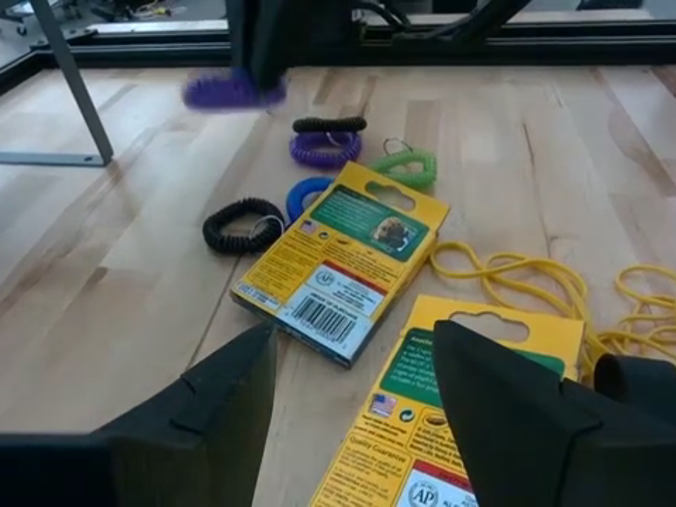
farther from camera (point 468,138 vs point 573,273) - Point 468,138
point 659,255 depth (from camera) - 26 centimeters
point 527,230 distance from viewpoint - 28 centimeters
